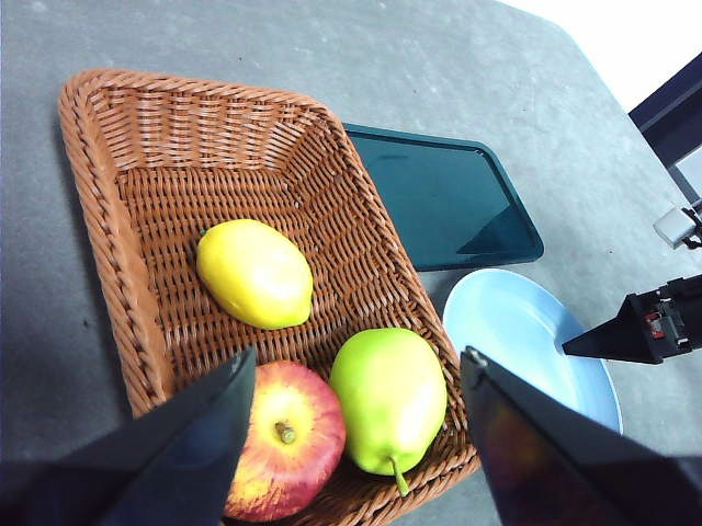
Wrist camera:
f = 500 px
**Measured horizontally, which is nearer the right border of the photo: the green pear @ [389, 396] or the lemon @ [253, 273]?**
The green pear

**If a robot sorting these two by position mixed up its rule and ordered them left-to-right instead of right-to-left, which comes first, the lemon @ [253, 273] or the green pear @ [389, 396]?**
The lemon

